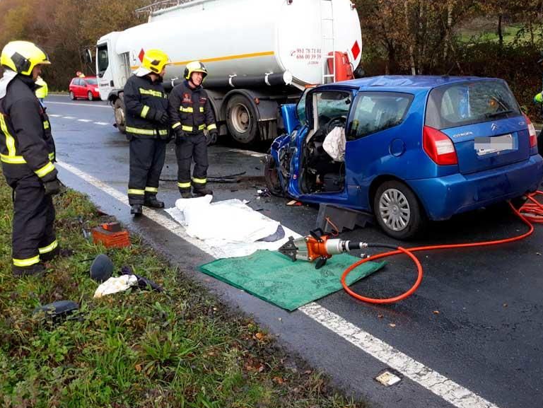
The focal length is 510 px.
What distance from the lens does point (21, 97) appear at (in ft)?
13.1

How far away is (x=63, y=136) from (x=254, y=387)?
13105mm

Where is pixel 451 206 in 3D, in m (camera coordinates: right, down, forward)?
(1.59, 0.02, 4.50)

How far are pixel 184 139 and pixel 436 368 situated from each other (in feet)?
16.0

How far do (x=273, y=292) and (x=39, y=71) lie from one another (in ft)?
8.71

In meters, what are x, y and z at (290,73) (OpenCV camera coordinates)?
(0.36, -2.53, 9.82)

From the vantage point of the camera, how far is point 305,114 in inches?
240

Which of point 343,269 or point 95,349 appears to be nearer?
point 95,349

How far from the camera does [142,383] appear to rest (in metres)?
2.79

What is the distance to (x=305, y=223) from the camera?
18.7 ft

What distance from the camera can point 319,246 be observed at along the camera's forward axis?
4313 millimetres

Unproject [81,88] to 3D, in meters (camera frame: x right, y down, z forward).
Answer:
(-11.17, -6.83, 30.05)

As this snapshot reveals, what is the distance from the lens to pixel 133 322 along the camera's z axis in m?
3.36

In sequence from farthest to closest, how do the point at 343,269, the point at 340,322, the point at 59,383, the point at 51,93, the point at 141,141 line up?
the point at 51,93, the point at 141,141, the point at 343,269, the point at 340,322, the point at 59,383

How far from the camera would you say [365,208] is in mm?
5311

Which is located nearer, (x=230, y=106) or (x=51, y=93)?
(x=230, y=106)

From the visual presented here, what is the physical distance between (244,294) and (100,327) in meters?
1.13

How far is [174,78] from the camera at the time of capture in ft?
40.8

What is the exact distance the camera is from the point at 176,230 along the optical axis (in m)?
5.65

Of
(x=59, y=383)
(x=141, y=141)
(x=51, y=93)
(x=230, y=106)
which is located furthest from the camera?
(x=51, y=93)

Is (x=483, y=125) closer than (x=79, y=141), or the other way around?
(x=483, y=125)

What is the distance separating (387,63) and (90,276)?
1601 cm

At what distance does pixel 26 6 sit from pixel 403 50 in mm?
47895
